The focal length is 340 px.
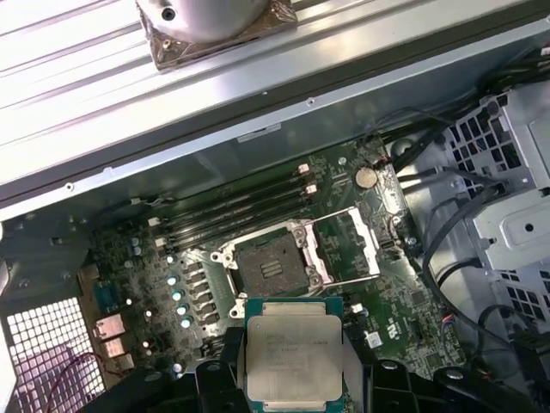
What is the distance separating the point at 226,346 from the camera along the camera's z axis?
0.439 feet

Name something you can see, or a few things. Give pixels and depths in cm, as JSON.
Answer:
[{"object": "cpu cover", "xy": [348, 249], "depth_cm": 32.3}]

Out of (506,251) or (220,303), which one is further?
(220,303)

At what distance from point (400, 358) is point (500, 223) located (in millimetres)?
154

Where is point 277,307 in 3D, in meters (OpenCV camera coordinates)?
(0.002, 0.045, 0.156)

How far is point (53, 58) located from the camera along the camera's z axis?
365 millimetres

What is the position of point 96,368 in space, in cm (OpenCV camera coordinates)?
(-14.7, 13.2, 28.1)

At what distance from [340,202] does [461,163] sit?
122mm

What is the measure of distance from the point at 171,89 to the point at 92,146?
10.4 cm

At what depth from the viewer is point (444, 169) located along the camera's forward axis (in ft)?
1.11

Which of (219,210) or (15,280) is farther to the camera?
(219,210)

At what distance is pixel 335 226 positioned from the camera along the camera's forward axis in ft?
1.07

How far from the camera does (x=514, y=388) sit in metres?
0.29

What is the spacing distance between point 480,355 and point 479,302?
4.9cm

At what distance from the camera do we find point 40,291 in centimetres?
24.4

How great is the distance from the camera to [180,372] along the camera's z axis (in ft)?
1.02

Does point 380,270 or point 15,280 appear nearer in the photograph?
point 15,280

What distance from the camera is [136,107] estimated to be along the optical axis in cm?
36.3
